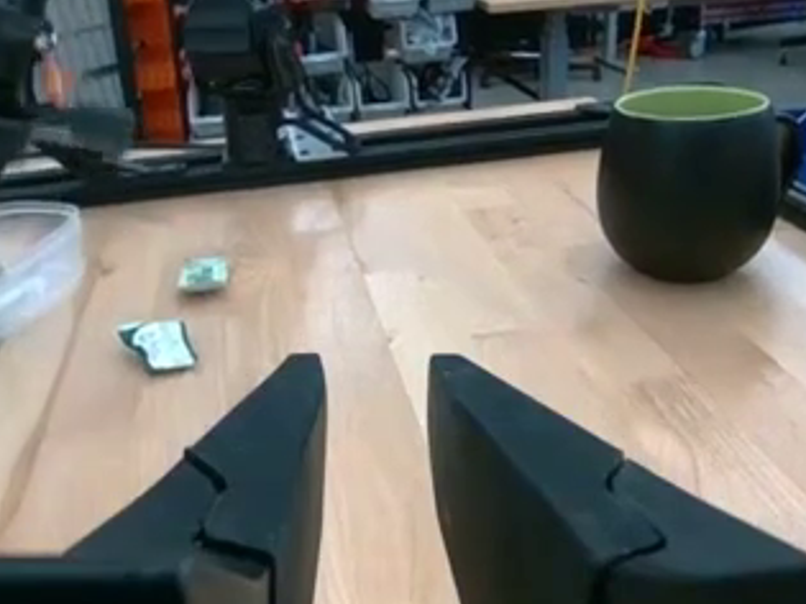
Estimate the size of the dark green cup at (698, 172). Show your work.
Real span ≈ 12.1 cm
Opposite edges: (698, 85), (698, 280)
Span in pixels = 280 - 85 = 195 px
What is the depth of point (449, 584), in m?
0.308
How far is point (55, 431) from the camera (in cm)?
42.3
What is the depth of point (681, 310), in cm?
47.4
